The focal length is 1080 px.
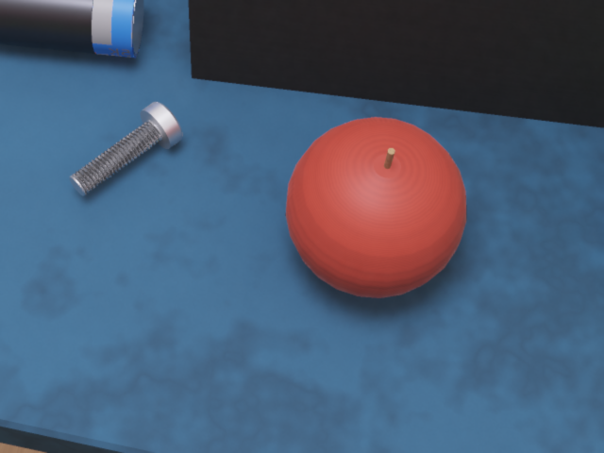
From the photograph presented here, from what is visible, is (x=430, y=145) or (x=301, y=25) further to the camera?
(x=301, y=25)

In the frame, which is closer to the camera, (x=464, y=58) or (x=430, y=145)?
(x=430, y=145)

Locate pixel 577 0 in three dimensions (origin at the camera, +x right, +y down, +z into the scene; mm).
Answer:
(100, -82, 392)

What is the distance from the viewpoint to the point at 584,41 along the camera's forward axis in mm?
413

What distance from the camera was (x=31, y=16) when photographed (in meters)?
0.436

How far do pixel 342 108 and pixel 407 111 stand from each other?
0.092 feet

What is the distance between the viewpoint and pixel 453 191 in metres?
0.383

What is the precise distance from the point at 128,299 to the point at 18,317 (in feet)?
0.137

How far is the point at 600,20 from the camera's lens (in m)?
0.401

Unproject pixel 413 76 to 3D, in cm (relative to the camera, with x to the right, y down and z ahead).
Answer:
(4.6, -6.2, 44.4)

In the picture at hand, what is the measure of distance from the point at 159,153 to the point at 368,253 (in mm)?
114

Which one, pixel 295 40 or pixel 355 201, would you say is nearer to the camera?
pixel 355 201

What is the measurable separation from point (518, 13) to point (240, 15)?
0.107 meters

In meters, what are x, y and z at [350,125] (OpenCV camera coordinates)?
(0.018, -0.037, 0.393)

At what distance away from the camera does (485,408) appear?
0.403 metres

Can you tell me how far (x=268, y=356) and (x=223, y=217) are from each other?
0.061 meters

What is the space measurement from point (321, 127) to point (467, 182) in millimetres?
65

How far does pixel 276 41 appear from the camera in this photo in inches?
17.01

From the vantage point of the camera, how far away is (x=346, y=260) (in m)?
0.378

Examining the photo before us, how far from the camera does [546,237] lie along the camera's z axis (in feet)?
1.435

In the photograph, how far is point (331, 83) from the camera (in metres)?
0.454
